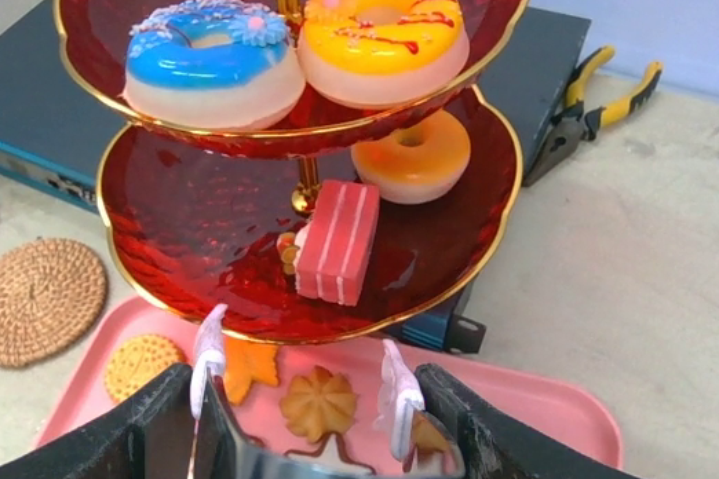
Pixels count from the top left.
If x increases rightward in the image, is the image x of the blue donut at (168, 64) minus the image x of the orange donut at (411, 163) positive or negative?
negative
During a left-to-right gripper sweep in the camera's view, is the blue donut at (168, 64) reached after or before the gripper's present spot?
before
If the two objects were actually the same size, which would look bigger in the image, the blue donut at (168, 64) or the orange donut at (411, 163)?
the blue donut
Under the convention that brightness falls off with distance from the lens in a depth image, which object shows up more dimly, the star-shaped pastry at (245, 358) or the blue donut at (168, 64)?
the star-shaped pastry
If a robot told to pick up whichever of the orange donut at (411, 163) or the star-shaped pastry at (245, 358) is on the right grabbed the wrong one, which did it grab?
the star-shaped pastry
